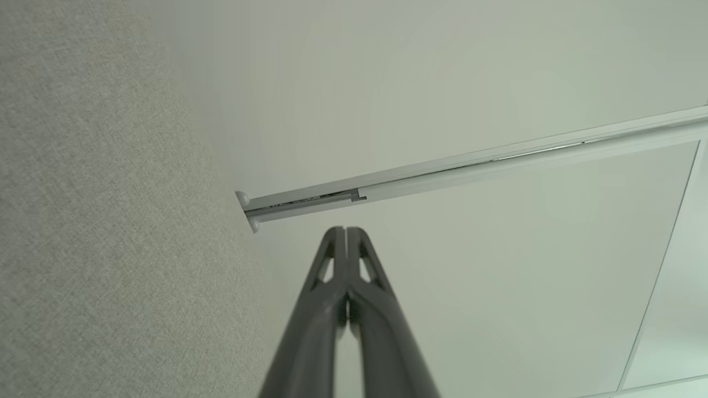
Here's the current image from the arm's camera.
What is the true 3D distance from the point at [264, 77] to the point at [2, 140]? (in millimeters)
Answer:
545 mm
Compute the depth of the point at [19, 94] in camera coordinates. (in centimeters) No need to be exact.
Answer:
16 cm
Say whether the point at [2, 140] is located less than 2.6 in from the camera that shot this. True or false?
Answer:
false
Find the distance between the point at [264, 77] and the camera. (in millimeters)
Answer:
654 mm
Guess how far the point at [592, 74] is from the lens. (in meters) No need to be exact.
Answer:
0.65 m
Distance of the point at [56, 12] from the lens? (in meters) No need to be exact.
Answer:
0.19 m
